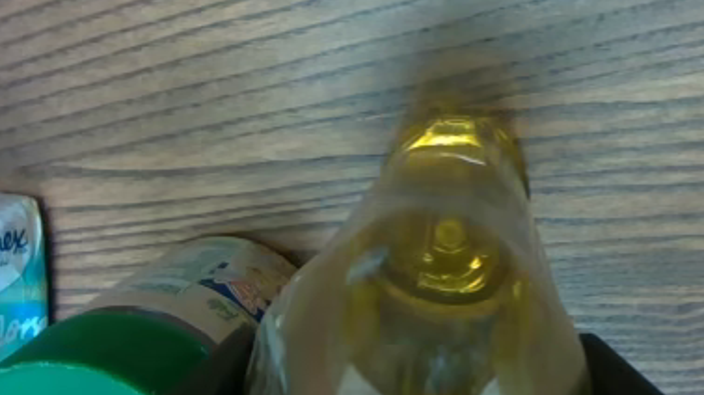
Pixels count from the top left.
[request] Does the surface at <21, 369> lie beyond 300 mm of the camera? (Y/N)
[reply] N.
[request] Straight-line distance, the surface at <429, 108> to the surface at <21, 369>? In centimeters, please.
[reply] 12.1 cm.
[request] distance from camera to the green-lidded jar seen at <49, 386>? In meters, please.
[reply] 0.135 m.
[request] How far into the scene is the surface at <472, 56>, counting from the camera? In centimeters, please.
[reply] 17.9 cm.
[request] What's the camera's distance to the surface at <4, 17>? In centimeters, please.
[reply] 21.0 cm.
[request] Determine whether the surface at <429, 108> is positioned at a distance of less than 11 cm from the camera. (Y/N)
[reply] N.
